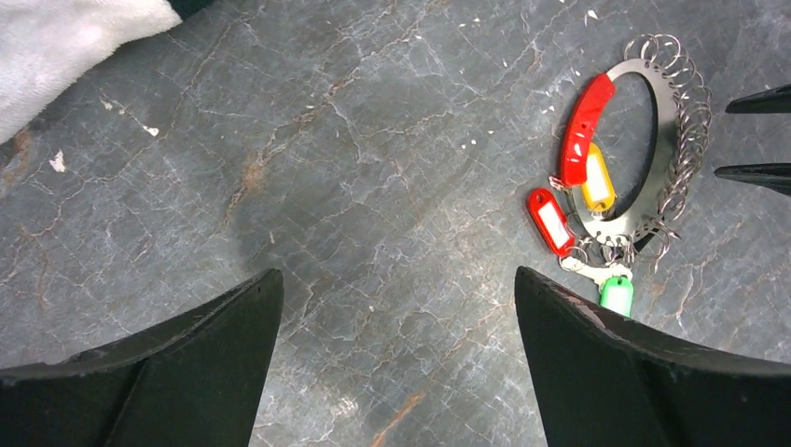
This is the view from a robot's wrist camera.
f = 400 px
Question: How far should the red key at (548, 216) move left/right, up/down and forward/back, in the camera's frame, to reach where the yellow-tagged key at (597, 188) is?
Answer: 35 millimeters right, 19 millimeters up, 6 millimeters forward

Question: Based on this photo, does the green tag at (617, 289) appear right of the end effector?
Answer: yes

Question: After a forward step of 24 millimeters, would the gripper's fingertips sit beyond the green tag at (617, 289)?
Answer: no

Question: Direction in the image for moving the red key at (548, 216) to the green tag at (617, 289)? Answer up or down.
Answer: down

